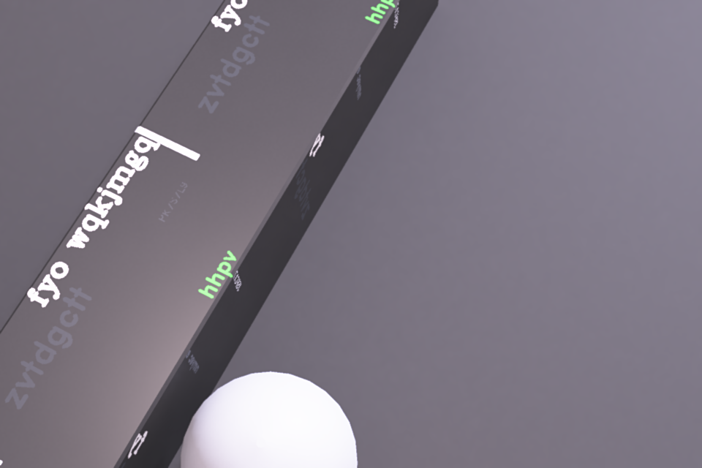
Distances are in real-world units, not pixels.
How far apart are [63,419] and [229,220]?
0.200 feet

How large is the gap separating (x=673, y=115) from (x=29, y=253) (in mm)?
193

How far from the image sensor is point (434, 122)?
0.319 meters

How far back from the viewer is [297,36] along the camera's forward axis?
0.928 feet

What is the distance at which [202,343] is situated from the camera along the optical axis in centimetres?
25.9

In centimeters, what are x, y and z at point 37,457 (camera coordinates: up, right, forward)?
(-5.0, -7.1, 24.1)

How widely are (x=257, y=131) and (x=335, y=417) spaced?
7.5cm

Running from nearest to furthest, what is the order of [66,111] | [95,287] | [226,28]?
[95,287], [226,28], [66,111]

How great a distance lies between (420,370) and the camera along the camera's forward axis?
290 millimetres

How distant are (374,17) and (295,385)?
0.101 meters

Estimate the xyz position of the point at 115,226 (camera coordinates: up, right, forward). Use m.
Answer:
(0.002, -0.058, 0.263)

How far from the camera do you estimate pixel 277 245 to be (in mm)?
283

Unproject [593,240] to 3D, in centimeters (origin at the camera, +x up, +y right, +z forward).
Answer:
(-0.2, 6.9, 30.4)

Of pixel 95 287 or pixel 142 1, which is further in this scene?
pixel 142 1

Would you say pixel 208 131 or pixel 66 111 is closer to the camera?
pixel 208 131

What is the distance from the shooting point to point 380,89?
313 millimetres

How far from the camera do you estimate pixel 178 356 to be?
0.250m

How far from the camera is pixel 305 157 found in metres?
0.270

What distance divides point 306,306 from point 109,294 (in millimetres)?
62

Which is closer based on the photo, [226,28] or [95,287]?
[95,287]

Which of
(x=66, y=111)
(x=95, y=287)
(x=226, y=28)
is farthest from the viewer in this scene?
(x=66, y=111)

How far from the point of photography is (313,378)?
290mm

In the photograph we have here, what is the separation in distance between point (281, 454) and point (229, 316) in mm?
44
